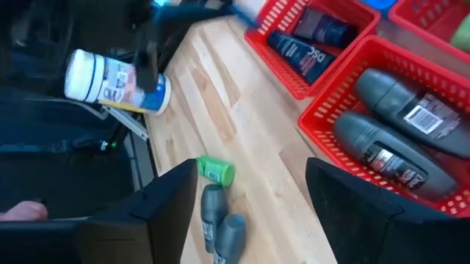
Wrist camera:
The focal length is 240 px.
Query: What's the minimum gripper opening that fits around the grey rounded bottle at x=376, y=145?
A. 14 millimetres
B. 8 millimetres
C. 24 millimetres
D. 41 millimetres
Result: D
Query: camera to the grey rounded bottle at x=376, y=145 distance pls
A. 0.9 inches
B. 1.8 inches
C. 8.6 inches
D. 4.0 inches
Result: C
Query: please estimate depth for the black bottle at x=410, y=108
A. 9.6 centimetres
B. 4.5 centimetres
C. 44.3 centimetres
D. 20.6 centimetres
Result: D
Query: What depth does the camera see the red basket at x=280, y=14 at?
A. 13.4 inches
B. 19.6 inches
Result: A
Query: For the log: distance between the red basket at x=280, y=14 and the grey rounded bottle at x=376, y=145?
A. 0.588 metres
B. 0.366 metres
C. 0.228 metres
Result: C
